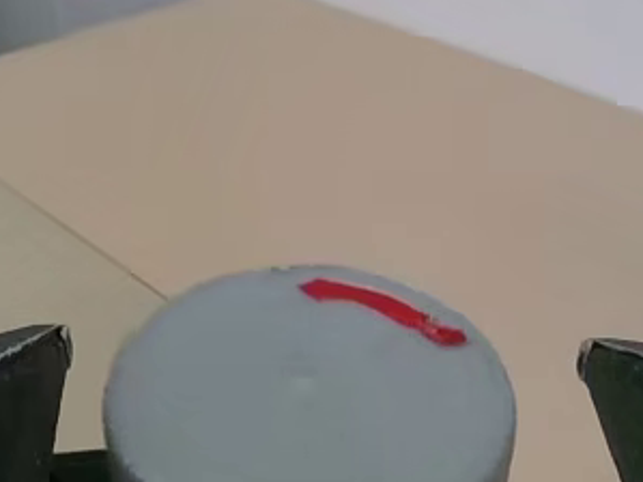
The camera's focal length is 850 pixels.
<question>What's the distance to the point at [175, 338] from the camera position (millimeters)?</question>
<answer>It's about 94mm away.</answer>
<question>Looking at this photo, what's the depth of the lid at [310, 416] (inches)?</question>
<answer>3in from the camera.</answer>
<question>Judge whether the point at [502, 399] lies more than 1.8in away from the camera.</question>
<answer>Yes</answer>
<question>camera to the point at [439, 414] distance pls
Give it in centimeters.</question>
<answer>Estimated at 9cm.</answer>
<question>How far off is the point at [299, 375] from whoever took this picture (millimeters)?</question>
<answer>90mm from the camera.</answer>
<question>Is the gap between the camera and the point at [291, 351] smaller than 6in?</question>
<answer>Yes</answer>
